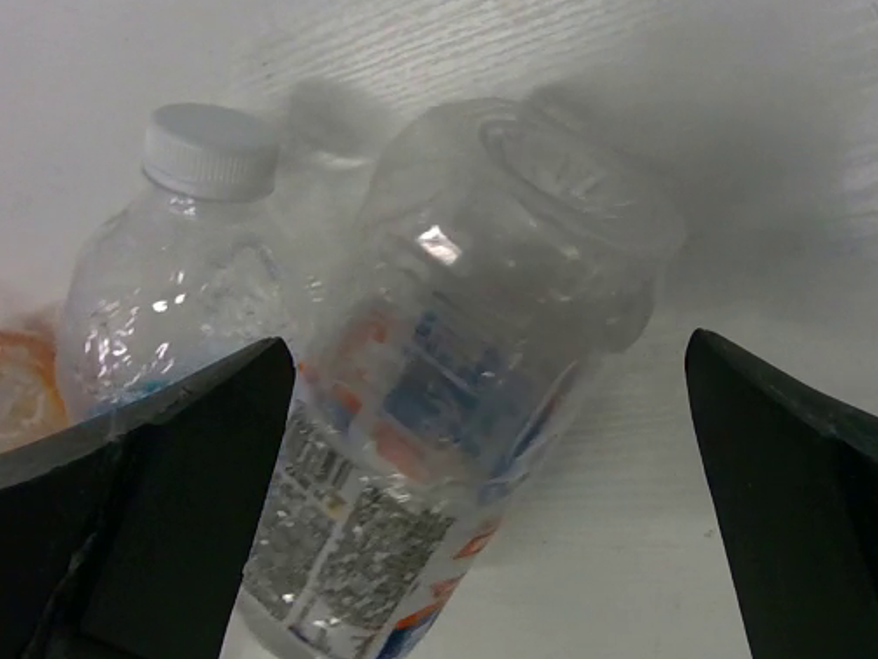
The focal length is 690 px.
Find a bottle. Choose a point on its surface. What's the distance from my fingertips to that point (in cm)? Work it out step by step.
Where the fingertips would meet: pixel (487, 354), depth ≈ 14.9 cm
Bottle: pixel (182, 281), depth ≈ 18.8 cm
Ahead = object depth − fingertip depth = 18.8 − 14.9 = 3.9 cm
Right of the fingertips ≈ -8.5 cm
Down from the fingertips ≈ -1.5 cm
Total distance = √(ahead² + right² + down²) = √(3.9² + (-8.5)² + (-1.5)²) = 9.5 cm
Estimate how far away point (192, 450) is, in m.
0.11
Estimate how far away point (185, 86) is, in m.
0.21
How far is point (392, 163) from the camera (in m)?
0.19
